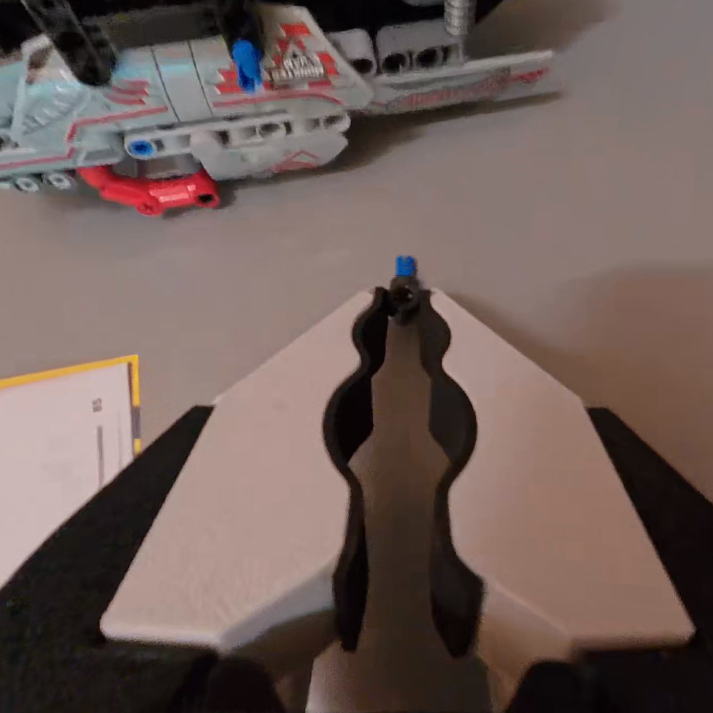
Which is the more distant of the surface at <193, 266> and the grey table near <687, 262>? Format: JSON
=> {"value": "surface at <193, 266>"}
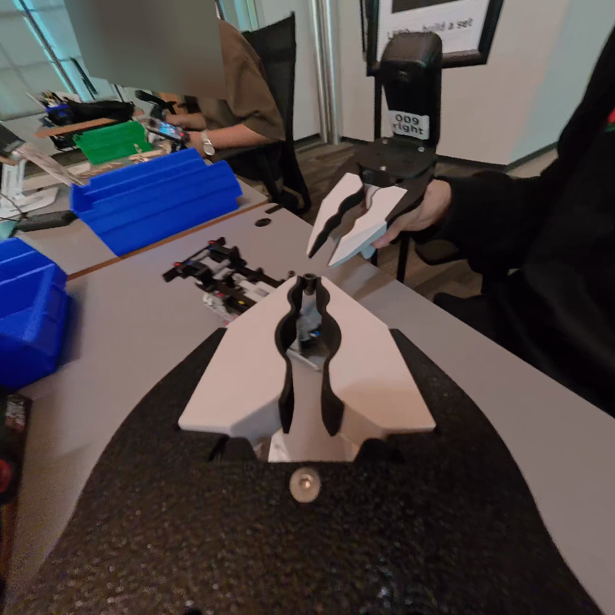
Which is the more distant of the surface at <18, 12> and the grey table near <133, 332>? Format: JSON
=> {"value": "surface at <18, 12>"}
